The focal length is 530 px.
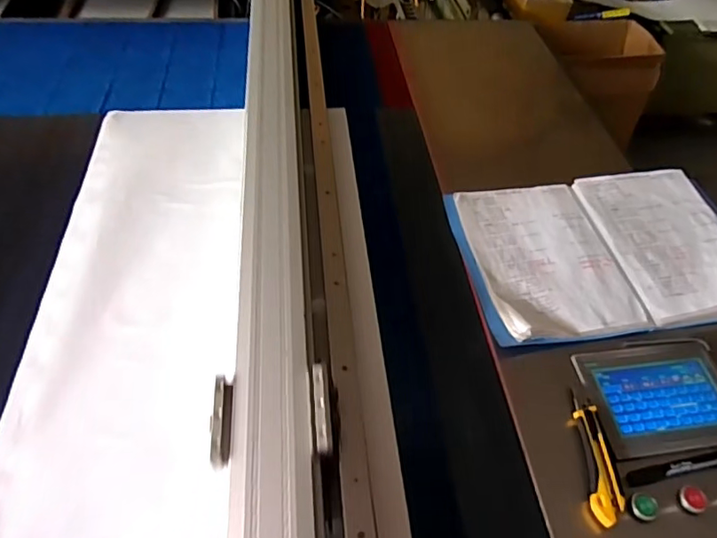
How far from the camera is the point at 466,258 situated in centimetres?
81.4

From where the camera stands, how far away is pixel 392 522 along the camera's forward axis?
1.878 feet

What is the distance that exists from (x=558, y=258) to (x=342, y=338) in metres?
0.385

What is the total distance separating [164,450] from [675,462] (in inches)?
23.39

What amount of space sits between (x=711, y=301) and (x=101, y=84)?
116.4 cm

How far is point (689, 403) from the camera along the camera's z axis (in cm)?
65.8

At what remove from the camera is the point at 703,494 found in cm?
57.5

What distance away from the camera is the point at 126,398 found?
0.677m

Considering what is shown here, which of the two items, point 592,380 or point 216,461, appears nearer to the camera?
point 216,461

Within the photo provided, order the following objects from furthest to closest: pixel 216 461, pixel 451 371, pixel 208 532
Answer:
pixel 451 371 → pixel 208 532 → pixel 216 461

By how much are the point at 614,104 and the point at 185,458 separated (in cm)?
184.7

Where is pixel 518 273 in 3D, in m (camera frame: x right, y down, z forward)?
(0.242, 0.007, 0.790)

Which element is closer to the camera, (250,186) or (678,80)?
(250,186)

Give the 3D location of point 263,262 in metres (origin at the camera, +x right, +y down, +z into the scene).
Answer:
(-0.116, -0.008, 0.675)

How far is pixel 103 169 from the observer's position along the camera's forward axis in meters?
0.927

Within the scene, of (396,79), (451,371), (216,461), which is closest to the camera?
(216,461)

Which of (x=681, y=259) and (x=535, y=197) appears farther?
(x=535, y=197)

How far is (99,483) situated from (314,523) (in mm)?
275

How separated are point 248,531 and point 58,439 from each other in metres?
0.300

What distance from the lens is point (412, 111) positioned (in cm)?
107.6

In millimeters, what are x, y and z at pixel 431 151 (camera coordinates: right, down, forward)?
(140, -222, 1003)

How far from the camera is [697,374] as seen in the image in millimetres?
685

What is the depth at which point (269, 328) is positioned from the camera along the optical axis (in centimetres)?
61.2
